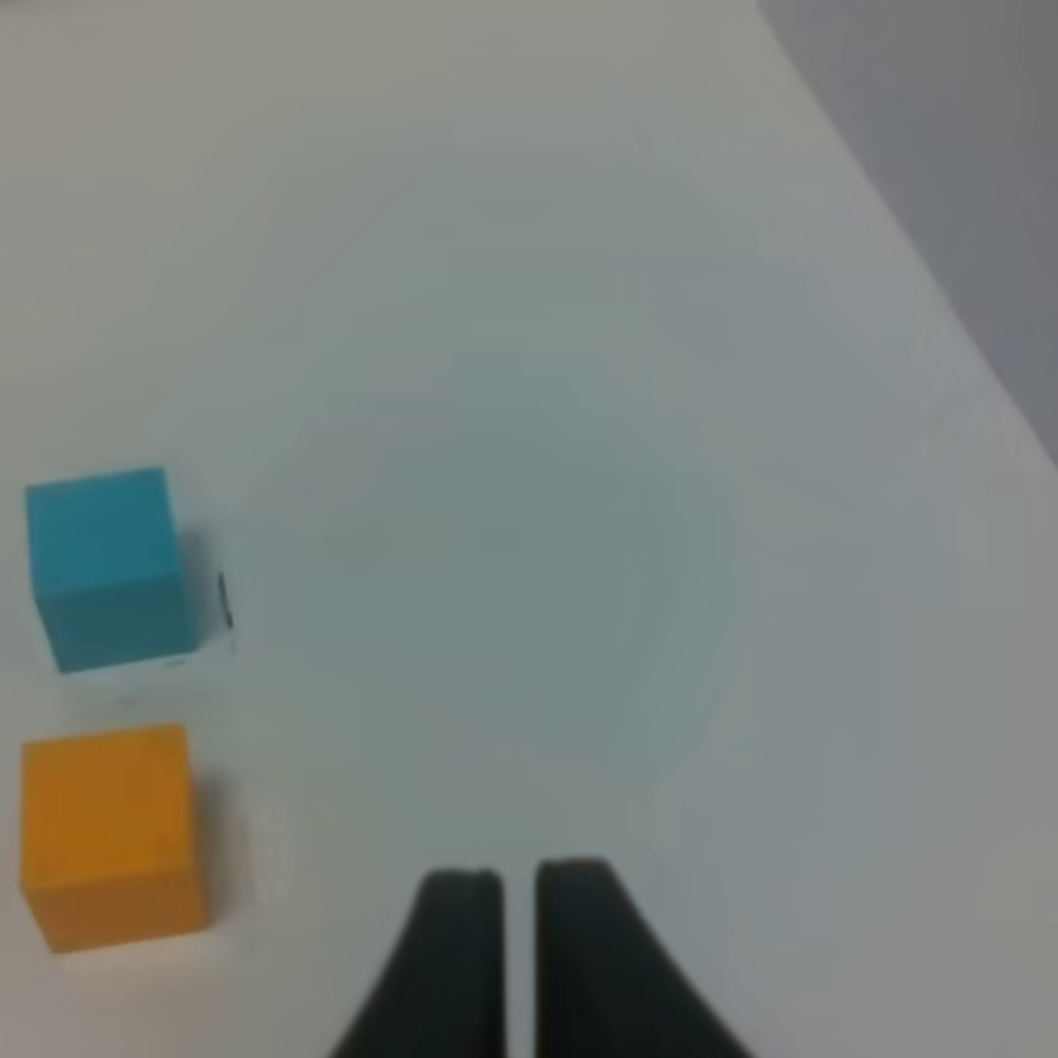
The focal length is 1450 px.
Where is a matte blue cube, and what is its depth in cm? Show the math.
Position in the image: (106, 558)
Edges: (93, 478), (124, 661)
Apparent size = √((124 - 93)² + (661 - 478)²) = 186 px
Physical size ≈ 5.4 cm
Depth = focal length · physical size / apparent size = 1450 · 5.4 / 186 = 42.1 cm
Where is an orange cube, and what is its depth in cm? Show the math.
Position in the image: (110, 870)
Edges: (95, 734), (121, 942)
Apparent size = √((121 - 95)² + (942 - 734)²) = 210 px
Physical size ≈ 5.3 cm
Depth = focal length · physical size / apparent size = 1450 · 5.3 / 210 = 36.6 cm
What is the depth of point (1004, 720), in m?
0.427
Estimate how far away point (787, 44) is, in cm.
67.0
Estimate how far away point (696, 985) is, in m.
0.372
